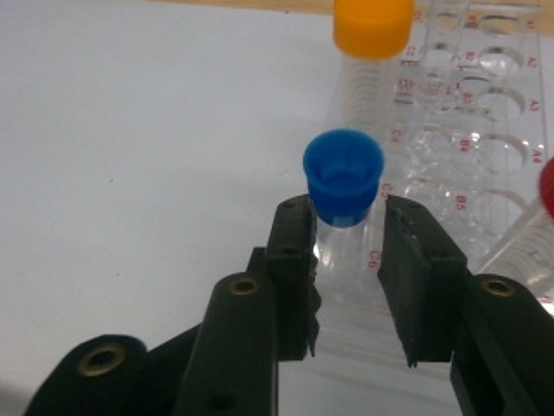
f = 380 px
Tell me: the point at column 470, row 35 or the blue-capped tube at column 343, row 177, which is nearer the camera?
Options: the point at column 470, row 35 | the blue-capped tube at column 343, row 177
the blue-capped tube at column 343, row 177
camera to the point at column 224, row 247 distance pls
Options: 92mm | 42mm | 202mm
202mm
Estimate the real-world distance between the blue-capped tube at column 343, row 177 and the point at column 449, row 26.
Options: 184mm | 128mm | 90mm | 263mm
128mm
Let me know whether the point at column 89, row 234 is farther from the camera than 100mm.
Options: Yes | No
Yes
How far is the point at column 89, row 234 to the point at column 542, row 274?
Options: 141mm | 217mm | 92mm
217mm
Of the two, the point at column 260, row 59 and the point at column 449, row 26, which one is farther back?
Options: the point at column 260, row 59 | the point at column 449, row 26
the point at column 260, row 59
